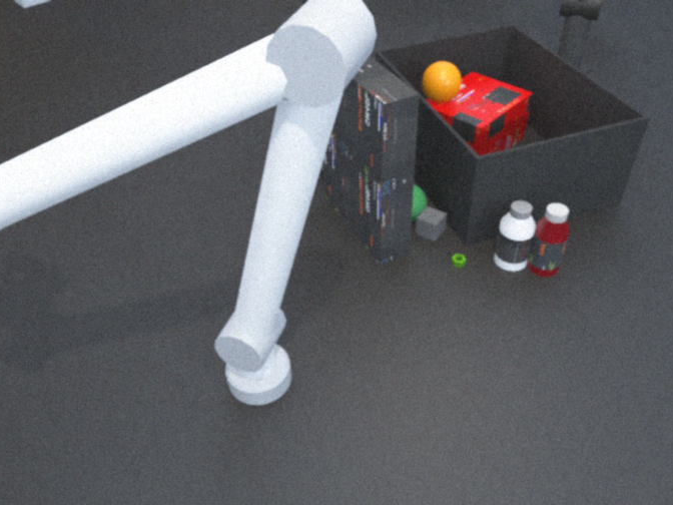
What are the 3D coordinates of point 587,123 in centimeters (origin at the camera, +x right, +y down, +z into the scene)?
(44.6, -22.9, 110.0)

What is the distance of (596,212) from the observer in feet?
3.492

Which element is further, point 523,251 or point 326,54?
point 523,251

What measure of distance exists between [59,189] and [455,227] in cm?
67.8

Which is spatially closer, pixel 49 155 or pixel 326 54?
pixel 326 54

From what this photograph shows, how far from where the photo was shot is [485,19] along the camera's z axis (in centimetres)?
169.2

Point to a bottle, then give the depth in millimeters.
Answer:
(549, 241), 908 millimeters

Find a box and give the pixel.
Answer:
(375, 160)

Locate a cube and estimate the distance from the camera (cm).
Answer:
(431,223), 100.5 cm

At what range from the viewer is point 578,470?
0.720m

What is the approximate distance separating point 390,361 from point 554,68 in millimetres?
666

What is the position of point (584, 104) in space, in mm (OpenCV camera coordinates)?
(439, -262, 1095)

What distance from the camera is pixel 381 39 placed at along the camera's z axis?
162.3cm

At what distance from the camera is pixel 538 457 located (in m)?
0.734

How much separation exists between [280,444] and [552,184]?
1.927 ft

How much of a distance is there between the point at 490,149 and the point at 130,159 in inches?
31.75

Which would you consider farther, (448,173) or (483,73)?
(483,73)

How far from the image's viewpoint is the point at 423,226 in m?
1.019

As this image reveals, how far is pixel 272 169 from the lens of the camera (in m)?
0.543

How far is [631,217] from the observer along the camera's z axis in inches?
41.38
